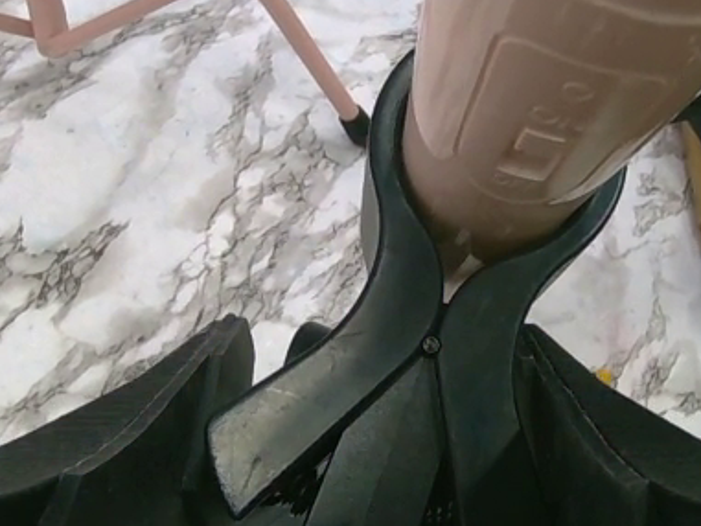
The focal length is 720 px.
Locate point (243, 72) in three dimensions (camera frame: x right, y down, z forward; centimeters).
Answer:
(-7.6, -13.7, 52.5)

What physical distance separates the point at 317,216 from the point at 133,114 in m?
0.142

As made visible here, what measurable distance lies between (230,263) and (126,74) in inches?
6.67

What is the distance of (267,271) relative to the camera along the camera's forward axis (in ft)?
1.434

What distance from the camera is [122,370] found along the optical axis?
15.35 inches

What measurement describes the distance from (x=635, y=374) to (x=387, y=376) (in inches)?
14.81

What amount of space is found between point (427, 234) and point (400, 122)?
0.020m

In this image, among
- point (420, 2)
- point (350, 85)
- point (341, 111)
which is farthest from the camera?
point (420, 2)

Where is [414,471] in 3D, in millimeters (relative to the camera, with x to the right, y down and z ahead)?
(10, 31, 107)

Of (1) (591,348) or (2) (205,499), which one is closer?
(2) (205,499)

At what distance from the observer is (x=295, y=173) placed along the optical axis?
0.481 meters

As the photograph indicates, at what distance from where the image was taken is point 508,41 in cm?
7.2

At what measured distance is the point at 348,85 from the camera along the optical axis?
1.757 ft

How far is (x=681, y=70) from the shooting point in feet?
0.226

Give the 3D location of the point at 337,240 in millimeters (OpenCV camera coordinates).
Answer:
(-7, -15, 457)

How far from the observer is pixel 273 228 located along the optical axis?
1.490 feet

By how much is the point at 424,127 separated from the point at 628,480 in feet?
0.177

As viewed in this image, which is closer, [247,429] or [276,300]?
[247,429]

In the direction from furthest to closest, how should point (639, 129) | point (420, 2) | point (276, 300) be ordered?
1. point (420, 2)
2. point (276, 300)
3. point (639, 129)

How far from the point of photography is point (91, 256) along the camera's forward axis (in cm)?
42.4

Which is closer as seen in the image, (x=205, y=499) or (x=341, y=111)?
(x=205, y=499)

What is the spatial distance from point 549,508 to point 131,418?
0.198 ft

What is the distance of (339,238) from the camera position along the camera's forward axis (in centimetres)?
45.8
